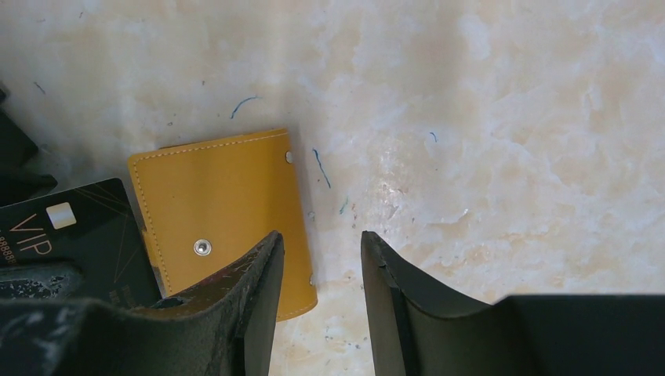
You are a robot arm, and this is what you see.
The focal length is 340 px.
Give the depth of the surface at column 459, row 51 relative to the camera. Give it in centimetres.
From the viewpoint of this photo, the surface at column 459, row 51 is 18.4 centimetres away.
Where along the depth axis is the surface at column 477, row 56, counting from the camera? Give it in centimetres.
The surface at column 477, row 56 has a depth from the camera of 18.5 centimetres.
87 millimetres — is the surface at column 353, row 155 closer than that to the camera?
No.
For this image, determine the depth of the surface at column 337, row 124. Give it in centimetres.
The surface at column 337, row 124 is at a depth of 18.8 centimetres.
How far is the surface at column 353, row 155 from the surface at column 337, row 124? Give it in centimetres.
distance from the surface at column 353, row 155 to the surface at column 337, row 124 is roughly 2.0 centimetres
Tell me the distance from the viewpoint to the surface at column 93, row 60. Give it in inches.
The surface at column 93, row 60 sits 6.8 inches from the camera.
